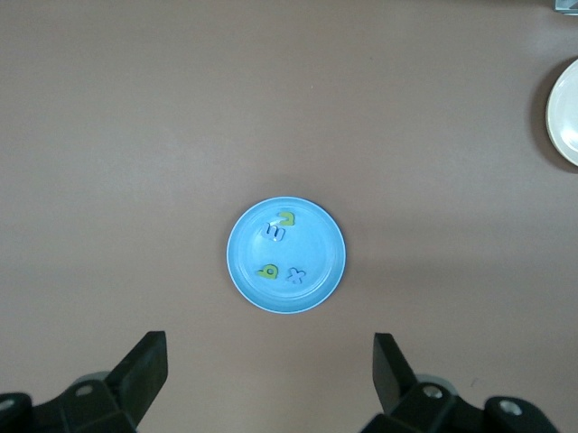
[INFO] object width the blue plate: 20.0 cm
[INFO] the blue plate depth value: 61.0 cm
